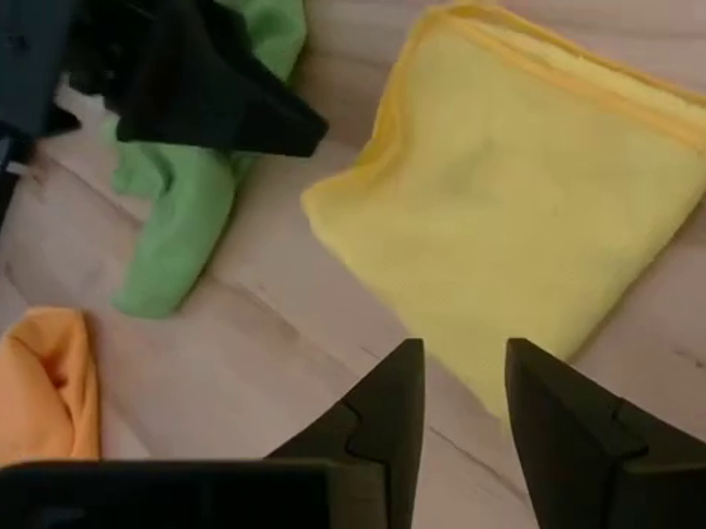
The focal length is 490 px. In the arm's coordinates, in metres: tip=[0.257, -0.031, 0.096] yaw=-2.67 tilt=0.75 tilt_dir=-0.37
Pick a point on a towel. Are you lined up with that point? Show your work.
Towel: at (520, 179)
Spot straight below the gripper: (590, 359)
Offset right in the image ≈ -0.028 m
Offset up in the image ≈ 0.084 m
Image right, in the arm's axes = (cos(yaw), sin(yaw)) = (cos(-2.67), sin(-2.67)) = (-0.891, -0.454)
Image up, in the arm's axes = (-sin(yaw), cos(yaw)) = (0.454, -0.891)
Move = offset right * image right + offset up * image up = -0.028 * (-0.891, -0.454) + 0.084 * (0.454, -0.891) = (0.063, -0.062) m
Target = tip + move = (0.257, -0.031) + (0.063, -0.062) = (0.320, -0.093) m
Distance to move = sqrt(0.063^2 + (-0.062)^2) = 0.088 m
Lined up (within 0.02 m)? 0.088 >= 0.02, so no
